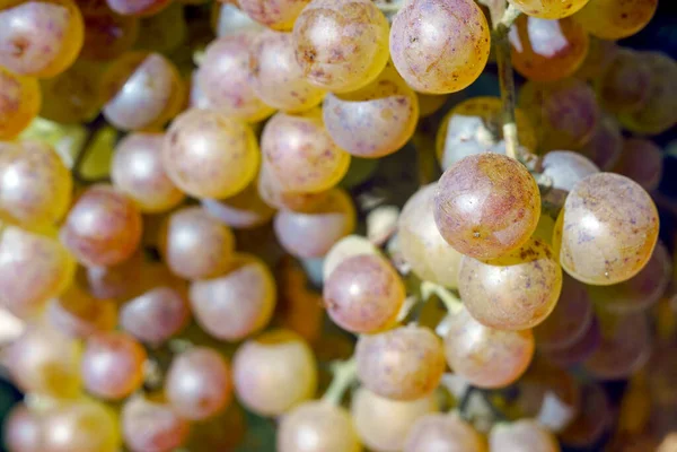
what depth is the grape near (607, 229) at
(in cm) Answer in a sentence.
The camera sees the grape near (607, 229) at a depth of 16.8 centimeters.

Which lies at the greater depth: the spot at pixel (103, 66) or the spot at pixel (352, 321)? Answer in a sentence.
Out of the spot at pixel (103, 66) and the spot at pixel (352, 321), the one further from the camera is the spot at pixel (103, 66).

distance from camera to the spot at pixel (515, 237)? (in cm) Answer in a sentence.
From the lens, the spot at pixel (515, 237) is about 16.3 centimeters away.

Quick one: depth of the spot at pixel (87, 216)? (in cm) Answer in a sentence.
The z-distance from the camera to the spot at pixel (87, 216) is 21.6 centimeters.

